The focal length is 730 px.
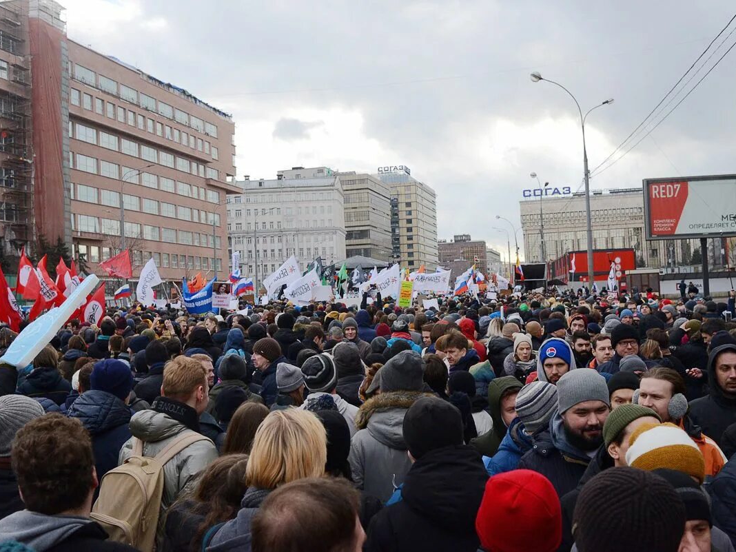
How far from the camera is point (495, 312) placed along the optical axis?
51.0 feet

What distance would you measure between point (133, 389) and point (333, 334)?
3.64 metres

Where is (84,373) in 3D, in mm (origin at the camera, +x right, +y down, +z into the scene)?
(-2397, 821, 6157)

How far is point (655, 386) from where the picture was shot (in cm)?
453

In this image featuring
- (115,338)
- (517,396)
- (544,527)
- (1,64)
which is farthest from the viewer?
(1,64)

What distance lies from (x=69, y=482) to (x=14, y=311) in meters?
16.1

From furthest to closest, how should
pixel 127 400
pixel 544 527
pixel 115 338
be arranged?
pixel 115 338, pixel 127 400, pixel 544 527

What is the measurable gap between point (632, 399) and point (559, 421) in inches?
44.0

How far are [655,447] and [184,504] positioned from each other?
2105mm

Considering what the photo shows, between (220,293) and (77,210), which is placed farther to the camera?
(77,210)

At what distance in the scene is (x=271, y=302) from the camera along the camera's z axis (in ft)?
75.5

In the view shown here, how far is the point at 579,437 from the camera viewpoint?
3.76 meters

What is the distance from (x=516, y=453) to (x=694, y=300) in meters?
14.9

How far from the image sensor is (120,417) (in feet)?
15.4

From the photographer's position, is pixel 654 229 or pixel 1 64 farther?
pixel 1 64

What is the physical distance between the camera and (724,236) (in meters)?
31.7

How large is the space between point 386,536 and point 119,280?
6463 cm

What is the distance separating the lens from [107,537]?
285 cm

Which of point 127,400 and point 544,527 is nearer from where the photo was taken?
point 544,527

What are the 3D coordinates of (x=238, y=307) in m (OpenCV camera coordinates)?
(-3.69, 0.91, 20.83)

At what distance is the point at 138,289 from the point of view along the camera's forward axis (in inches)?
818

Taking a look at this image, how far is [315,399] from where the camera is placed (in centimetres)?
487

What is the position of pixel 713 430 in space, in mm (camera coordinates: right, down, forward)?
(2516, 1124, 5348)
